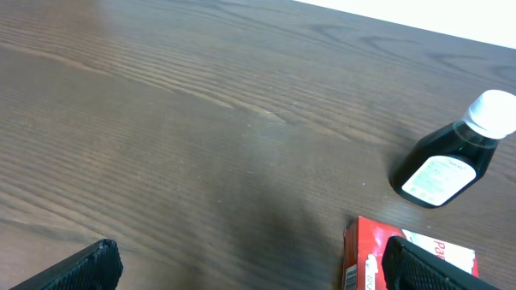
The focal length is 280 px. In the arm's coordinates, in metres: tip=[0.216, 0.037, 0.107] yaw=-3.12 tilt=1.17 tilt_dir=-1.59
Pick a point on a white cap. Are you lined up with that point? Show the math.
White cap: at (491, 115)
Spot straight below the gripper: below the image
Error right in the image ~ 0.170 m
Error up in the image ~ 0.107 m
Image right, in the arm's axes = (cos(yaw), sin(yaw)) = (cos(-3.12), sin(-3.12)) = (-1.000, -0.022)
Image up, in the arm's axes = (-sin(yaw), cos(yaw)) = (0.022, -1.000)
Move = error right * image right + error up * image up = 0.170 * (-1.000, -0.022) + 0.107 * (0.022, -1.000) = (-0.168, -0.111) m
Goal = tip + move = (0.216, 0.037) + (-0.168, -0.111) = (0.048, -0.074) m
Distance to move = sqrt((-0.168)**2 + (-0.111)**2) = 0.201 m
Lined up (within 0.02 m)? 0.201 >= 0.02, so no
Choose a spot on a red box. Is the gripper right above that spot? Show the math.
Red box: at (367, 234)
Spot straight below the gripper: below the image
Error right in the image ~ 0.102 m
Error up in the image ~ 0.052 m
Image right, in the arm's axes = (cos(yaw), sin(yaw)) = (cos(-3.12), sin(-3.12)) = (-1.000, -0.022)
Image up, in the arm's axes = (-sin(yaw), cos(yaw)) = (0.022, -1.000)
Move = error right * image right + error up * image up = 0.102 * (-1.000, -0.022) + 0.052 * (0.022, -1.000) = (-0.101, -0.054) m
Goal = tip + move = (0.216, 0.037) + (-0.101, -0.054) = (0.115, -0.017) m
Distance to move = sqrt((-0.101)**2 + (-0.054)**2) = 0.115 m
Lined up (within 0.02 m)? 0.115 >= 0.02, so no
